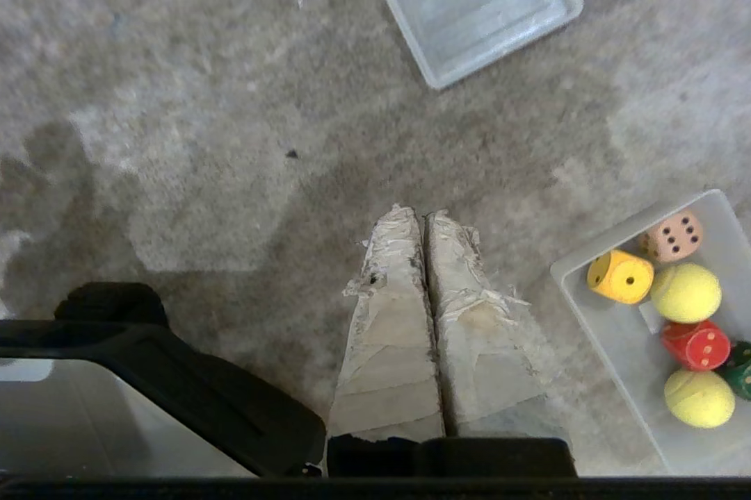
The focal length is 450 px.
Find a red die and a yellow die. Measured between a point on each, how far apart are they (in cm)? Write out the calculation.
Red die: pixel (697, 342), depth ≈ 48.0 cm
Yellow die: pixel (619, 273), depth ≈ 47.1 cm
Offset in the image plane ≈ 11.8 cm
Depth offset = 48.0 - 47.1 = 0.9 cm
Straight-line distance = sqrt(offset in the image plane^2 + depth offset^2) = sqrt(11.8^2 + 0.9^2) = 11.8 cm
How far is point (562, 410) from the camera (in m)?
0.56
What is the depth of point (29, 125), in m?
0.53
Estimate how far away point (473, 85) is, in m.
0.50
